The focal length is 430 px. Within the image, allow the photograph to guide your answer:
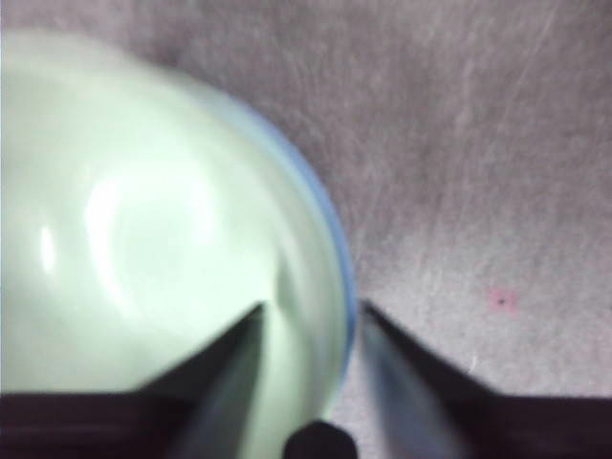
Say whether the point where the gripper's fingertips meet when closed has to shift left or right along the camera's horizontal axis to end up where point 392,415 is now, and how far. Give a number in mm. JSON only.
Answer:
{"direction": "right", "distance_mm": 19}

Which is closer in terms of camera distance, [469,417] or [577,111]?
[469,417]

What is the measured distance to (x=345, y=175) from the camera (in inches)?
6.73

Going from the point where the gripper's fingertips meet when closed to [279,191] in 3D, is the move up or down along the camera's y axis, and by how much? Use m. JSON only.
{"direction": "up", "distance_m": 0.040}

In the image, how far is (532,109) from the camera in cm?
15.1

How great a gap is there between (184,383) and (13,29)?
0.691ft

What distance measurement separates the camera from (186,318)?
0.184 m

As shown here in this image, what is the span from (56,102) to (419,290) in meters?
0.160

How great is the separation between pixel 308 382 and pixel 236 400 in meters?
0.058

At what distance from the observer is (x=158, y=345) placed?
0.613ft

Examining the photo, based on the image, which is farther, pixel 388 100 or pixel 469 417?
pixel 388 100

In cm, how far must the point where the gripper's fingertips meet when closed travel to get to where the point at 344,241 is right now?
4.7

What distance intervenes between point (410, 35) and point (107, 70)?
0.408 ft

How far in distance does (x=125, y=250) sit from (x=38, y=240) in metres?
0.037

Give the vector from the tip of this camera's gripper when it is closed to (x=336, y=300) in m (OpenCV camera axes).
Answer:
(0.009, 0.001, 0.027)

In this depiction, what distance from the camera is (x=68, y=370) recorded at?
184 mm

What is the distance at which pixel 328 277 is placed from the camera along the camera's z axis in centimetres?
16.1

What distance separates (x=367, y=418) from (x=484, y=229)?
0.091 m

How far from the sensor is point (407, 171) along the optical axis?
0.165 m

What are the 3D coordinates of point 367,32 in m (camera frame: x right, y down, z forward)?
(0.020, -0.073, 0.162)

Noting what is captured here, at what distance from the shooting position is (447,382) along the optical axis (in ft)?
0.279

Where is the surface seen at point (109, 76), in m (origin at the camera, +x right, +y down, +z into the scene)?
(-0.082, -0.061, 0.175)

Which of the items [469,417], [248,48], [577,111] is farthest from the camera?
[248,48]

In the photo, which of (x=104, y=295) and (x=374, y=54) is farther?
(x=104, y=295)

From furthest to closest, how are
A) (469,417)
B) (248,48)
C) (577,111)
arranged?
(248,48), (577,111), (469,417)

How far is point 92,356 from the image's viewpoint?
186 mm

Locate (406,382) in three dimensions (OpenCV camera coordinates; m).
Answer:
(0.020, 0.033, 0.091)
